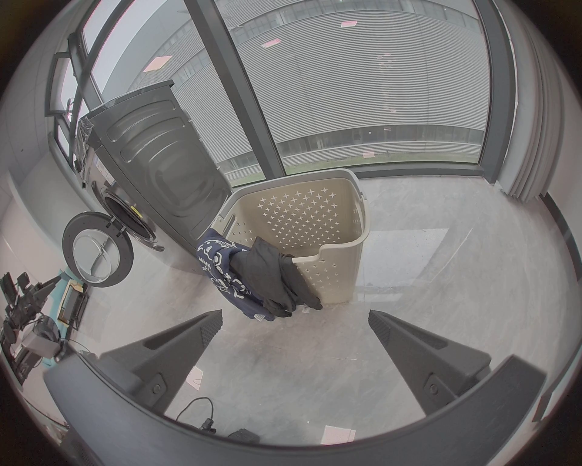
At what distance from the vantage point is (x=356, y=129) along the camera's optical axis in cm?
76.9

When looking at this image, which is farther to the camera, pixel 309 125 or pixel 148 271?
pixel 148 271

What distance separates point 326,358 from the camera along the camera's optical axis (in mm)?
393

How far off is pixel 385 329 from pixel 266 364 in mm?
534

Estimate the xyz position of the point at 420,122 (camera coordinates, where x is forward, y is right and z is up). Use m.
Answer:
(0.617, 0.733, 0.625)

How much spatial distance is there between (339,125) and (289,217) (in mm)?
662

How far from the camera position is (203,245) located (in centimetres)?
32.6

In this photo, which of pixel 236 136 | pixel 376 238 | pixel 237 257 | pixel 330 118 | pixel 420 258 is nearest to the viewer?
pixel 237 257

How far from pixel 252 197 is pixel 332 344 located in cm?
53.3

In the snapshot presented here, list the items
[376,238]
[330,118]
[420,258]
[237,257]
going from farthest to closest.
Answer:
1. [330,118]
2. [376,238]
3. [420,258]
4. [237,257]

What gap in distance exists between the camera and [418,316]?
376 millimetres

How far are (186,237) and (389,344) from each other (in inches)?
25.40

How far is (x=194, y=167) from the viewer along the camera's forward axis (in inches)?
21.64

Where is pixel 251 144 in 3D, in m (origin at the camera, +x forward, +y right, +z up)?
(0.802, -0.224, 0.498)

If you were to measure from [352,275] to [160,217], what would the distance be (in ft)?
1.964

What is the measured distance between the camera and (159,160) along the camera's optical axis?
409 mm

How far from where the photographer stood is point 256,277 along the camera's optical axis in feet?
0.998

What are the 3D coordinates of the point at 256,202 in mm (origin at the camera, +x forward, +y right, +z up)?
(510, -115, 100)

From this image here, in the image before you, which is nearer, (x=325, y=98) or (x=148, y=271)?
(x=325, y=98)

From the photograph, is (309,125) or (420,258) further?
(309,125)

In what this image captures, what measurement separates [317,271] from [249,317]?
0.375 metres

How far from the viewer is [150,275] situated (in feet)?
3.095

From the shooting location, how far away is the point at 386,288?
474 millimetres
